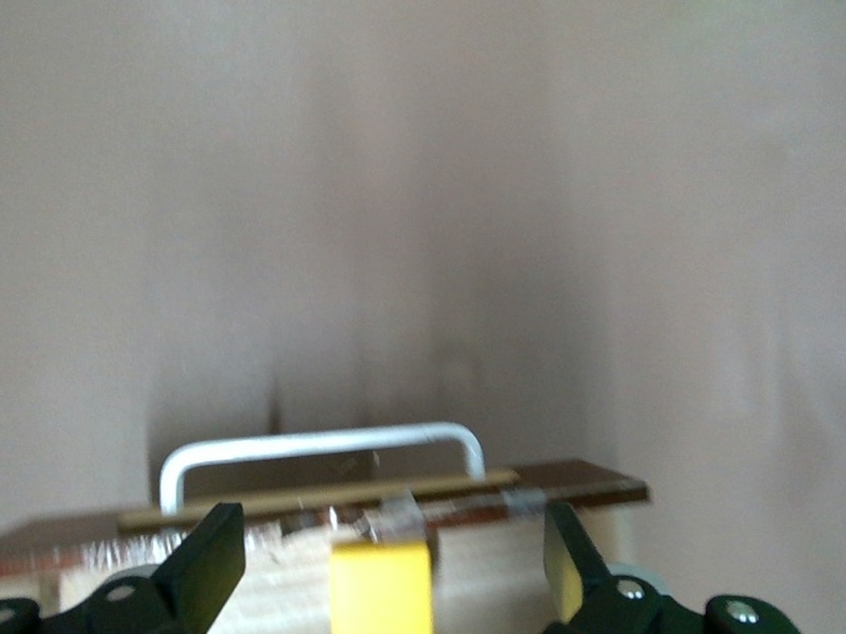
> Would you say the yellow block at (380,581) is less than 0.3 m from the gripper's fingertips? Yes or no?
yes
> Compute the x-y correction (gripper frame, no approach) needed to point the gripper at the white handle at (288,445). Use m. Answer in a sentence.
The alignment correction needed for the white handle at (288,445) in the end effector's frame is 0.078 m left and 0.030 m down.
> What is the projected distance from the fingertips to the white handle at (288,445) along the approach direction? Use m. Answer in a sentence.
The gripper's remaining advance to be level with the white handle at (288,445) is 0.159 m.
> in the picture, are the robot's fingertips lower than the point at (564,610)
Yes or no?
No.
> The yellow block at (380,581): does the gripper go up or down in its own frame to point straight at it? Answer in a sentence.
For pointing at the yellow block at (380,581), the required vertical shift in the gripper's frame is down.
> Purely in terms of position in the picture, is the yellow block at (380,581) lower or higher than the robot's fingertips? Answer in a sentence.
The yellow block at (380,581) is lower in the picture.
